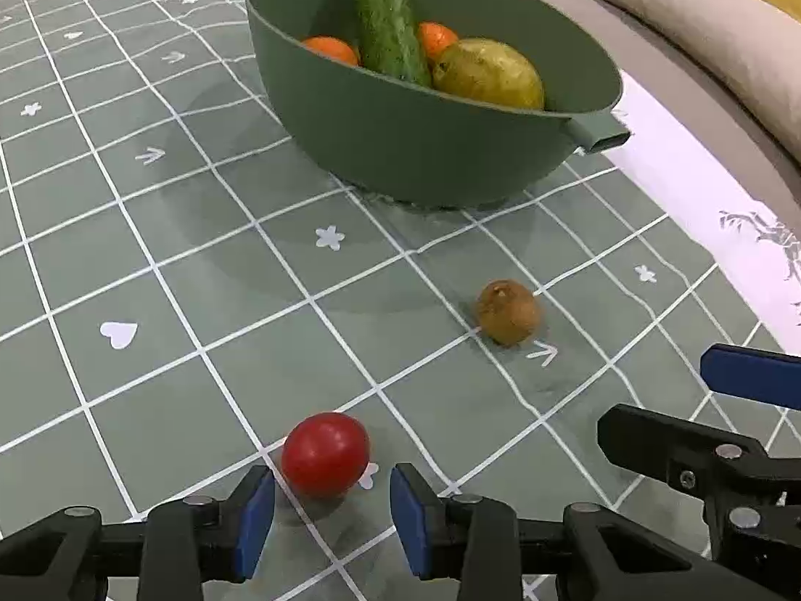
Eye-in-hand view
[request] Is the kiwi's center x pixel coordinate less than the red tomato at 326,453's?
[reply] no
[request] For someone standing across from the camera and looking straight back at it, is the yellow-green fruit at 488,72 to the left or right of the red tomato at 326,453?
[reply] left
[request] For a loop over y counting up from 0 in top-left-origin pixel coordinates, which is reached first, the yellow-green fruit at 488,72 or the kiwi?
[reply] the yellow-green fruit
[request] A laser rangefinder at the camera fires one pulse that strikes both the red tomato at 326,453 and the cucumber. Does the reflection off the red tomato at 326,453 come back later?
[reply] no
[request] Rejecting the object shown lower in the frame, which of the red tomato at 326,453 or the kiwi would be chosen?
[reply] the kiwi
